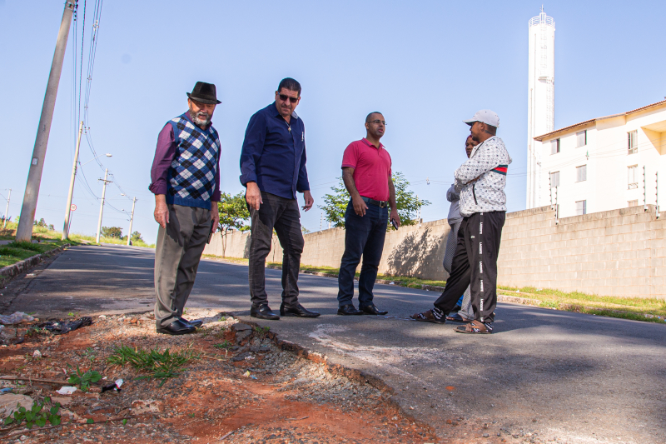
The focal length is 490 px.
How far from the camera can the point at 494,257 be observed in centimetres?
379

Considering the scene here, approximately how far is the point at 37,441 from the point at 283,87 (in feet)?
10.5

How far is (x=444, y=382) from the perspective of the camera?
246cm

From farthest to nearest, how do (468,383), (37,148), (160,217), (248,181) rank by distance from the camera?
1. (37,148)
2. (248,181)
3. (160,217)
4. (468,383)

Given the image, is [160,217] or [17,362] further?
[160,217]

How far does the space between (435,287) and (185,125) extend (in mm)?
9360

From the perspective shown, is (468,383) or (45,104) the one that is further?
(45,104)

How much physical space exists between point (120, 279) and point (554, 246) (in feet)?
35.5

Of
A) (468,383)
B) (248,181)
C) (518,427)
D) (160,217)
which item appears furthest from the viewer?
(248,181)

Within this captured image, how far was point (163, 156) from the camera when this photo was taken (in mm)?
3469

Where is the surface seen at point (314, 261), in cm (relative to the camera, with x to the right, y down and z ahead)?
(-108, 226, 2850)

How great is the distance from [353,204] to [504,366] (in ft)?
7.19

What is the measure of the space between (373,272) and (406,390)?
2.52 metres

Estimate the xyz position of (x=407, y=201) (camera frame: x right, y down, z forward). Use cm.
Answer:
(289, -81, 1916)

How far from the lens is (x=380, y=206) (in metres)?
4.77

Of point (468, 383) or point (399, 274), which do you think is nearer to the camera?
point (468, 383)

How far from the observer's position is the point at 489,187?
3885 mm

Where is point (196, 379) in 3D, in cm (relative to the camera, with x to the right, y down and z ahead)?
(-70, 81, 253)

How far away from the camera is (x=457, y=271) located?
13.7 ft

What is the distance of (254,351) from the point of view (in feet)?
10.4

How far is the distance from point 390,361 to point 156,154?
2131 millimetres

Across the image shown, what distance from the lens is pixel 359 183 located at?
15.6 feet

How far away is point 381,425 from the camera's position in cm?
201
